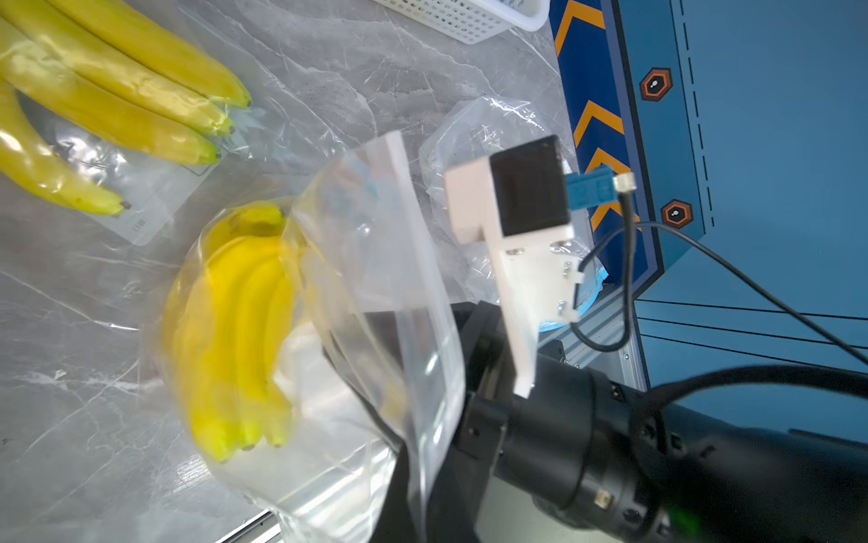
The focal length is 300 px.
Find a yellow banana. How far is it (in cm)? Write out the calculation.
Position in the image: (113, 123)
Endpoints: (85, 129), (107, 91)
Span in the image = sqrt((107 - 85)^2 + (129 - 91)^2) = 44 px
True span ≈ 3.3 cm
Distance from the camera = focal length * true span / span in the image = 300 * 3.3 / 44 = 22.5 cm
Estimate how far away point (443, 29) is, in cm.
40.0
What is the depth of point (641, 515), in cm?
11.6
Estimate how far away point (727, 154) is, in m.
0.435
